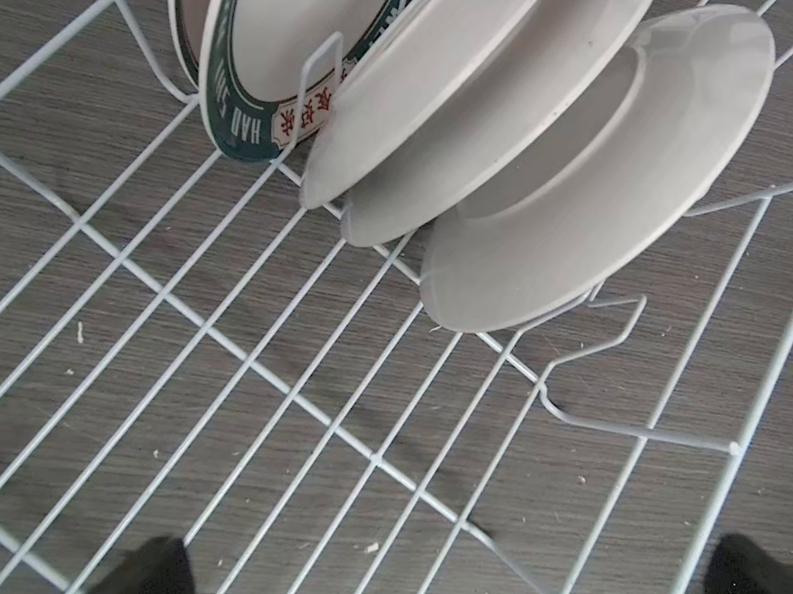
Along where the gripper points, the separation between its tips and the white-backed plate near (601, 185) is 11.7 cm.
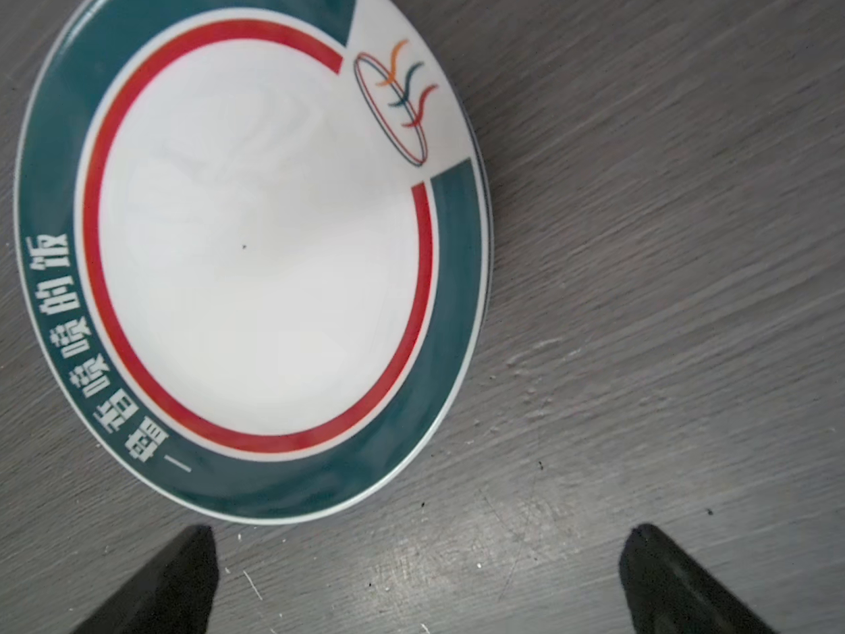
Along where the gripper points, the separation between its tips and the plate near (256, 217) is 11.4 cm.
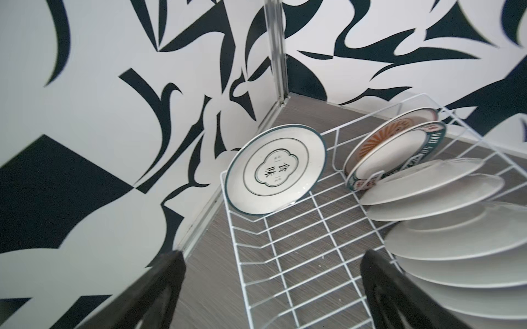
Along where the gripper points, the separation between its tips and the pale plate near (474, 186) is 12.7 cm.
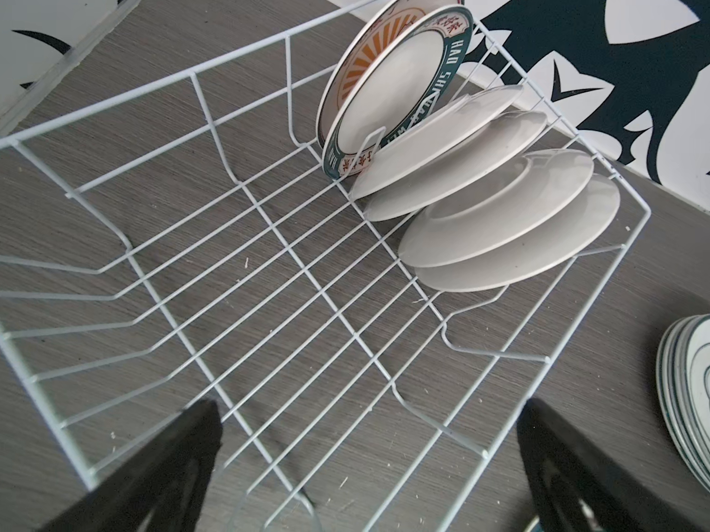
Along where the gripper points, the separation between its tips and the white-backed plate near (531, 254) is 13.1 cm.
